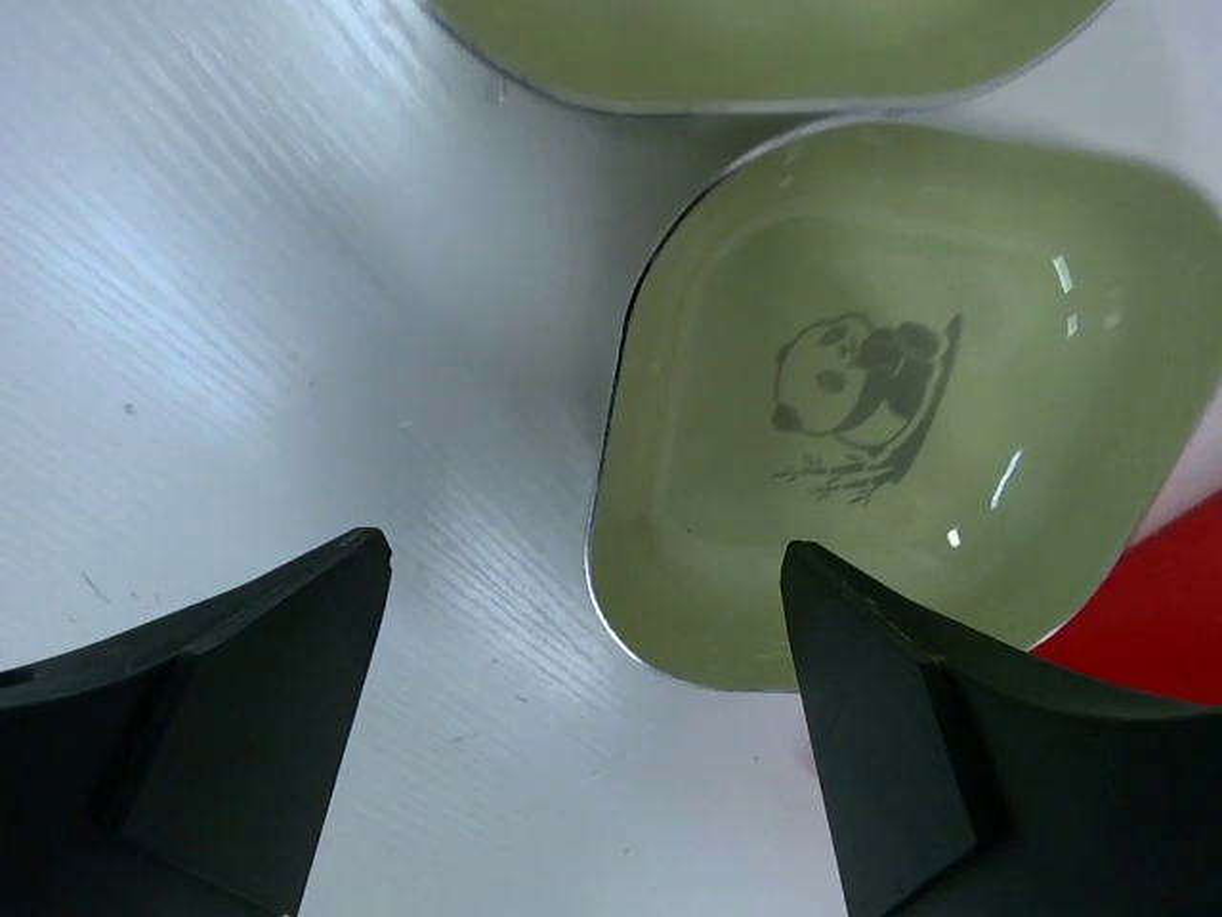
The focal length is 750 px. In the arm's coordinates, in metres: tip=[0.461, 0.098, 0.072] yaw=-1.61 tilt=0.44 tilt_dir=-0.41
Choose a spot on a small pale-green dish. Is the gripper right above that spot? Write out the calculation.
Small pale-green dish: pixel (923, 352)
Where the gripper would land: (554, 432)
Offset right in the image ≈ 0.097 m
Offset up in the image ≈ 0.020 m
Image right, in the arm's axes = (cos(yaw), sin(yaw)) = (cos(-1.61), sin(-1.61)) = (-0.039, -0.999)
Image up, in the arm's axes = (-sin(yaw), cos(yaw)) = (0.999, -0.039)
Move = offset right × image right + offset up × image up = 0.097 × (-0.039, -0.999) + 0.020 × (0.999, -0.039) = (0.016, -0.098) m
Target = tip + move = (0.461, 0.098) + (0.016, -0.098) = (0.477, 0.000) m
Length of the move = √(0.016² + (-0.098)²) = 0.099 m
Lined up (within 0.02 m)? 0.099 ≥ 0.02, so no
